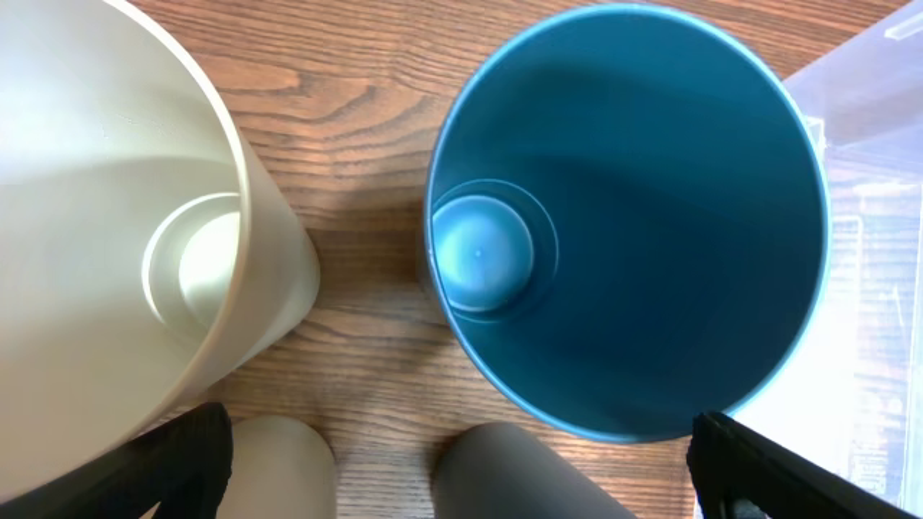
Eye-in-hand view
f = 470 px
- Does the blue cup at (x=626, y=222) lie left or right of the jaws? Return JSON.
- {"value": "right"}
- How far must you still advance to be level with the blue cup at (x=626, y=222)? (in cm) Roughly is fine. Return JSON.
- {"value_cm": 9}
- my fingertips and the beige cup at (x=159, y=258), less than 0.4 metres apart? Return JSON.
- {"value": true}
